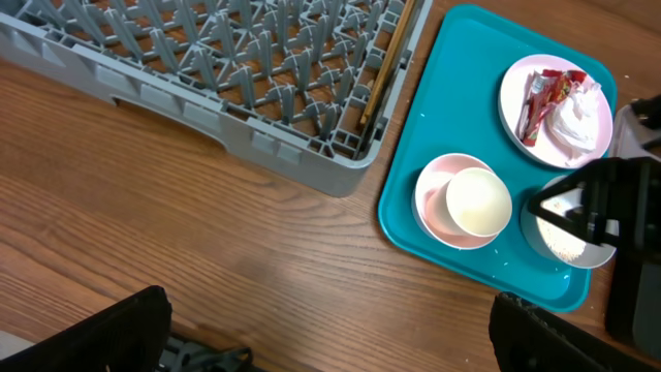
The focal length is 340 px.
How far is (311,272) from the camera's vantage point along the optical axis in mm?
411

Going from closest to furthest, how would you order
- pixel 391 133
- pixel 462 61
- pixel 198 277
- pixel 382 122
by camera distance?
pixel 382 122, pixel 198 277, pixel 391 133, pixel 462 61

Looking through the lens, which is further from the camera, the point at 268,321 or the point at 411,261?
the point at 411,261

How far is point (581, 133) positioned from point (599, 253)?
0.18 metres

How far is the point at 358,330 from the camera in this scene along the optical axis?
0.40 metres

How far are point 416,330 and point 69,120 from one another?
19.79 inches

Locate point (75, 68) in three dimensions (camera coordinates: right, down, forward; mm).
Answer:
(-283, -130, 367)

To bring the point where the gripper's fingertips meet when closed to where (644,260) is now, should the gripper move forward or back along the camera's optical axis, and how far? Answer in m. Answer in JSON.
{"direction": "forward", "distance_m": 0.152}

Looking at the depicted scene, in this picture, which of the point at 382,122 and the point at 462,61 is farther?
the point at 462,61

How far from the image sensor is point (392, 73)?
40.5 centimetres

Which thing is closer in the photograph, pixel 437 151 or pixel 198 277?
pixel 198 277

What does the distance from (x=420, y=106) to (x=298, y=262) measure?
28.0 centimetres

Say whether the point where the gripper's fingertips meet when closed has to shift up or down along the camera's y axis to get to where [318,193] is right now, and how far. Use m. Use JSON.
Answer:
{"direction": "up", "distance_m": 0.024}

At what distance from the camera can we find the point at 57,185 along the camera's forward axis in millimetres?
393

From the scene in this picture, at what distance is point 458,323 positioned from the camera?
1.381 ft

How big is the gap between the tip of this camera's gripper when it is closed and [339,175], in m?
0.28

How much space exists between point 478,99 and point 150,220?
484mm

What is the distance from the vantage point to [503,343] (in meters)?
0.09

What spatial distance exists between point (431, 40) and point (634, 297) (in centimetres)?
44.7

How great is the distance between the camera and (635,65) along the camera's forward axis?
0.58 metres

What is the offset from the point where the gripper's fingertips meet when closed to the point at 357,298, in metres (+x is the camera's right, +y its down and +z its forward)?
(0.033, 0.103, 0.316)

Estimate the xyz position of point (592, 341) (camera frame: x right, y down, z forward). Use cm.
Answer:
(5.2, 3.1, 6.6)

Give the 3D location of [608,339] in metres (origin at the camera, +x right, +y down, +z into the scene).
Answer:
(0.371, 0.205, 0.445)

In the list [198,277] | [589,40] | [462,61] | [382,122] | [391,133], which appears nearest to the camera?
[382,122]

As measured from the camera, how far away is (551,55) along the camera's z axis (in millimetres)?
518

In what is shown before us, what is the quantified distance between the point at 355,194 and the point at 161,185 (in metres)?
0.24

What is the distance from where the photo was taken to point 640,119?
26.8 cm
